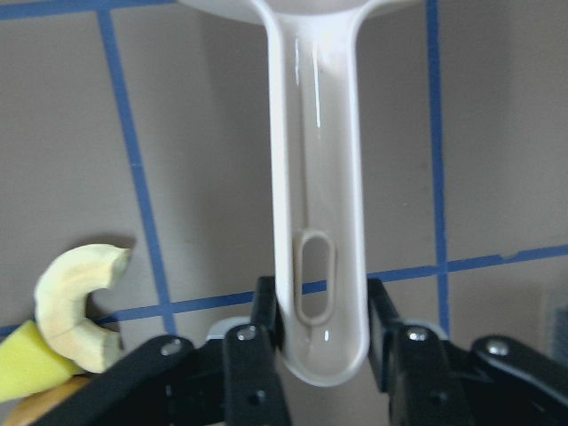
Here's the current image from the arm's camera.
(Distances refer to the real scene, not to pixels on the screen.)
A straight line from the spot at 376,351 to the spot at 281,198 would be 6 cm long.
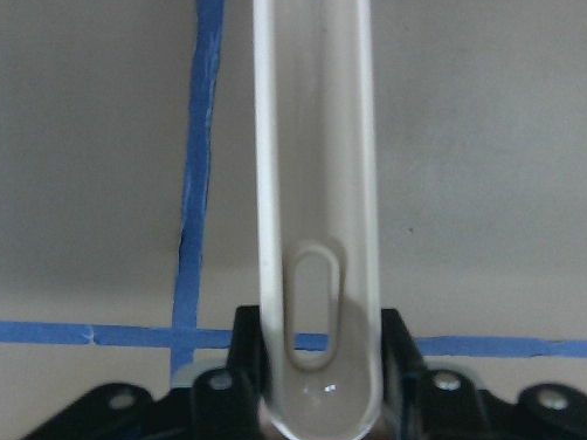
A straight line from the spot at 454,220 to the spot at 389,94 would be 6 cm long.
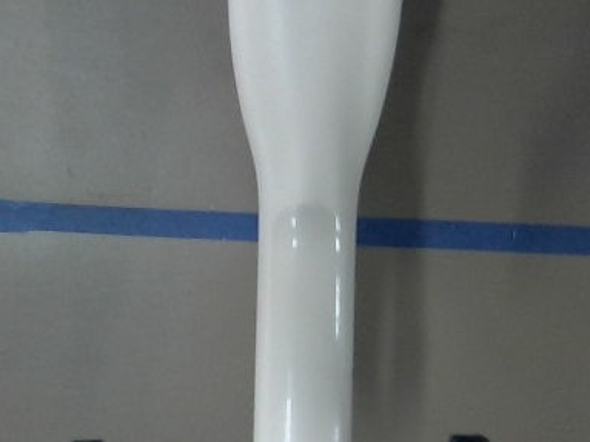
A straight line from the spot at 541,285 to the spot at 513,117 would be 6 cm long.
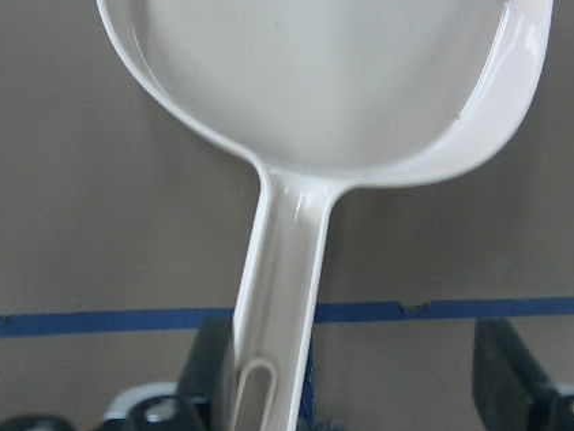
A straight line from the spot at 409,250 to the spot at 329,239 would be 5 cm long.
